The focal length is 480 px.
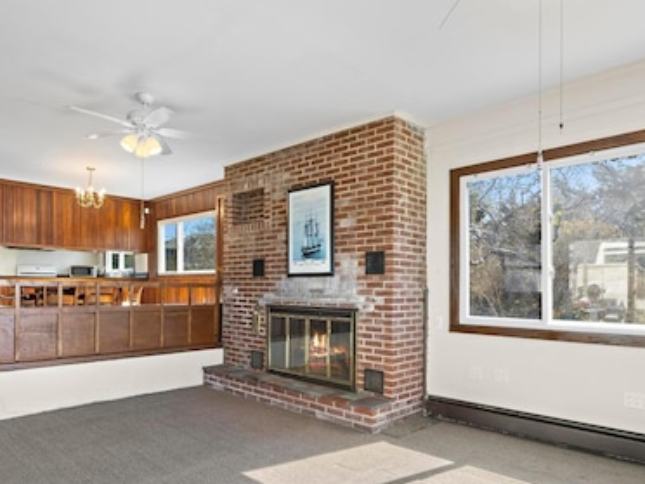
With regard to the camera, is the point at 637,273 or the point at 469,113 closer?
the point at 637,273

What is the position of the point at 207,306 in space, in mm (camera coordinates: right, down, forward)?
(-1548, 866, 6147)

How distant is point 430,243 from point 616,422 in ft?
6.83

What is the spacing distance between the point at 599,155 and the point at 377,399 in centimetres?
265

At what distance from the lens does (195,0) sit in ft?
9.13

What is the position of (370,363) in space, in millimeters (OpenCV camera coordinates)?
(432, 1156, 4449)

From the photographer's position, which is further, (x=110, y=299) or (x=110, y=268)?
(x=110, y=268)

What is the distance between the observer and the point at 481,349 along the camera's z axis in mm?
4401

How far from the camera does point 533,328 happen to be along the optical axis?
415 centimetres

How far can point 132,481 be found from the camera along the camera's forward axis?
2.77m

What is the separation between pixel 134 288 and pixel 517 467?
5004 millimetres

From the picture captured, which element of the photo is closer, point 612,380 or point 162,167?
point 612,380

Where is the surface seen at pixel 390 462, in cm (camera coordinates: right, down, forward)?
(47, 156, 328)

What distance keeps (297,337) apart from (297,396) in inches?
28.4

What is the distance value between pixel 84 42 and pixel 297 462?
319 cm

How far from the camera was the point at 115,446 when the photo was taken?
3.38 m

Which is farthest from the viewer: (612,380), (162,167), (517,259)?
(162,167)

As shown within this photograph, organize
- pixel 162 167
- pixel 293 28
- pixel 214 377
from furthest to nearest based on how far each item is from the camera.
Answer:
pixel 162 167 → pixel 214 377 → pixel 293 28

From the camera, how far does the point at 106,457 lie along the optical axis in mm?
3165

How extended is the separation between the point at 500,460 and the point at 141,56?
151 inches

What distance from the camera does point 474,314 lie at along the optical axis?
4554mm

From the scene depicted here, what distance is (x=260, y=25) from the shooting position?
10.1 ft

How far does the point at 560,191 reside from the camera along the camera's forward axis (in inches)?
166
